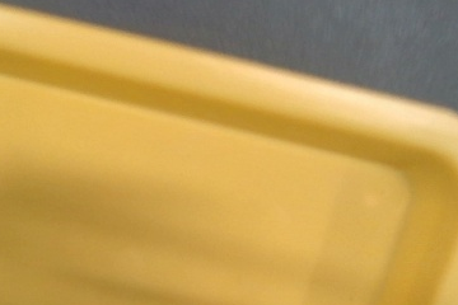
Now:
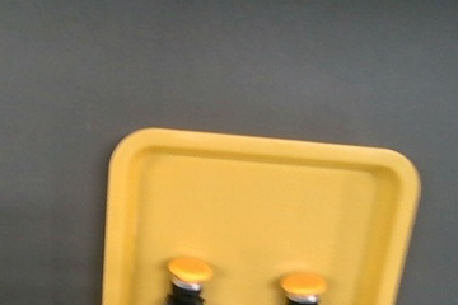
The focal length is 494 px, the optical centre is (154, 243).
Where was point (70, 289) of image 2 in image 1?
out of view
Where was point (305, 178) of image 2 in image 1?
[257, 162]
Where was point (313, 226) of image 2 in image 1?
[262, 267]
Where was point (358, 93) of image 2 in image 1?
out of view
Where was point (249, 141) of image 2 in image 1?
[119, 45]
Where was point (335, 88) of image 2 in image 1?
out of view
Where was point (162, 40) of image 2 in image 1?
out of view
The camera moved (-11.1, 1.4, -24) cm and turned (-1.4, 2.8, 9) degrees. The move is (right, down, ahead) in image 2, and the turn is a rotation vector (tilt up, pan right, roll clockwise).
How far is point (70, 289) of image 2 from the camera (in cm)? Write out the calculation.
Match in image 1: out of view, so can't triangulate
Depth by eye ≈ 48.1 cm
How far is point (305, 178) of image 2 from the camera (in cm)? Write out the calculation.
Match in image 1: (257, 162)
Lens distortion: small
Without the rotation = (257, 162) rotated by (1.4, -2.8, -9) degrees = (218, 137)
Parallax in x = 218 - 305 = -87 px
Pixels from centre = 218 - 154 = 64 px
Depth = (focal length × move right - pixels from centre × move ahead) / parallax = (494 × (-11.1) - 64 × (-24)) / (-87) = (-5483.4 - (-1536)) / (-87) = -3947.4 / (-87) = 45.4 cm
